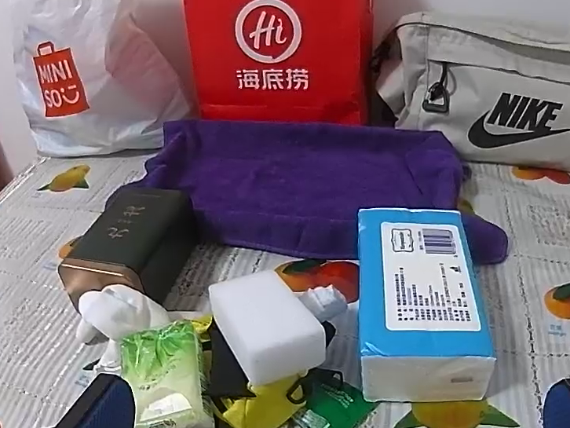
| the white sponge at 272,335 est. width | 2.1 inches. |
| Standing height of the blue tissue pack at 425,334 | 2.4 inches. |
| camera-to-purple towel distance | 21.3 inches. |
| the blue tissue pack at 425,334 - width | 3.4 inches. |
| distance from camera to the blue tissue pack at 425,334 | 11.9 inches. |
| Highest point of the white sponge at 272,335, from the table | 2.9 inches. |
